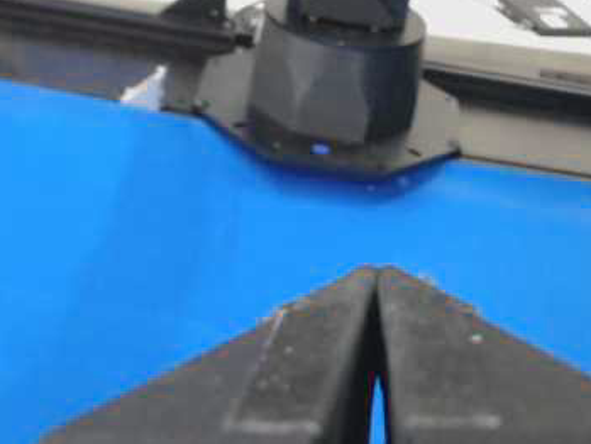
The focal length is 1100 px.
| excess range of the spot at pixel (451, 90) relative to the spot at pixel (39, 199) | 22.6 cm |
| the spot at pixel (249, 351) camera distance | 11.4 cm |
| spatial distance the spot at pixel (39, 199) to the spot at pixel (454, 333) | 61.2 cm |
| nearest to cam (the spot at pixel (588, 127)|the spot at pixel (454, 333)) | The spot at pixel (454, 333) |
| real distance the spot at pixel (249, 351) to the spot at pixel (451, 90) | 83.7 cm |
| the spot at pixel (420, 349) depth from viewpoint | 11.3 cm |
